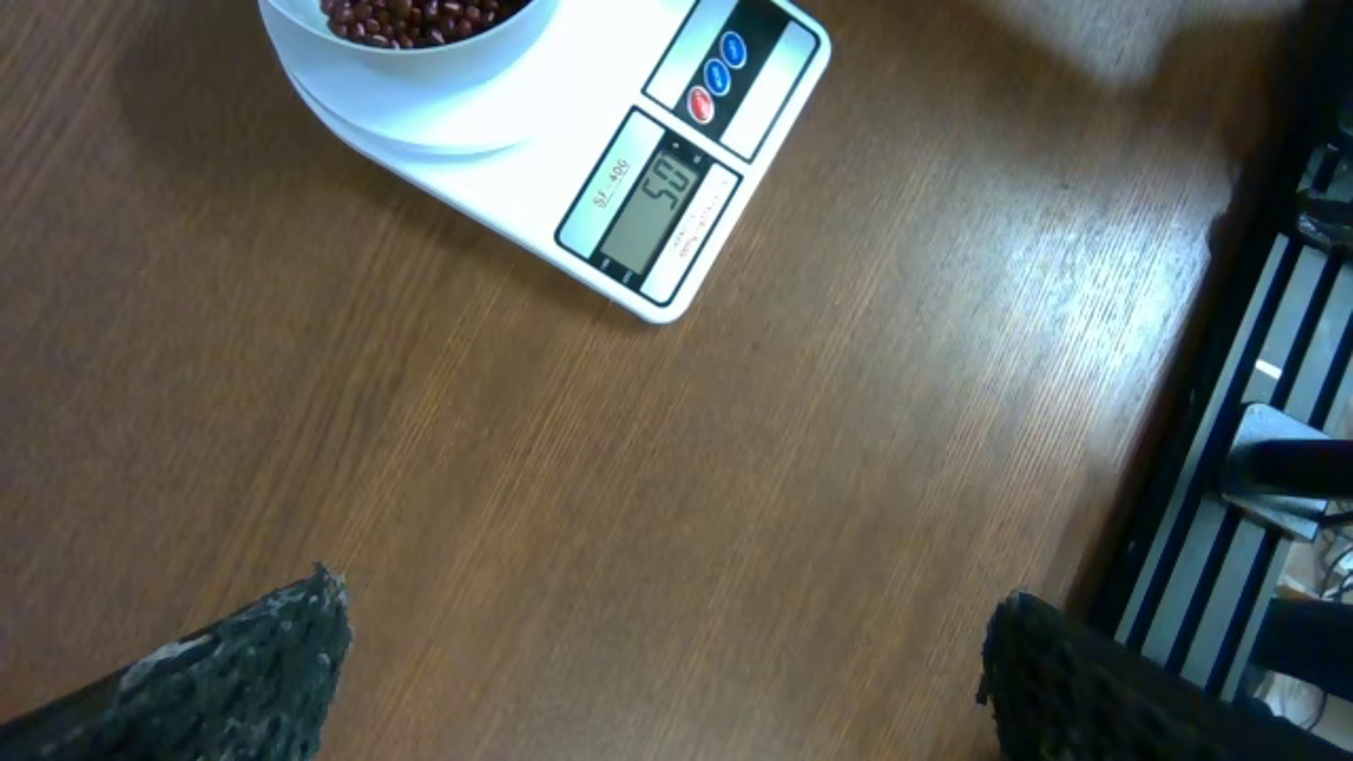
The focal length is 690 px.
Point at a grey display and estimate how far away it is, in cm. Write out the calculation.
Location: (664, 187)
Edge pixels: (619, 264), (679, 162)
Apparent size = √((679 - 619)² + (264 - 162)²) = 118 px
Actual size ≈ 5.1 cm
Depth = focal length · actual size / apparent size = 690 · 5.1 / 118 = 29.8 cm
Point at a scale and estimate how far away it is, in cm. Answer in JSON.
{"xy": [603, 151], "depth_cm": 28.4}
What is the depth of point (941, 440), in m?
0.31
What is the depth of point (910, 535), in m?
0.31
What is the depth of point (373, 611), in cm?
28.6
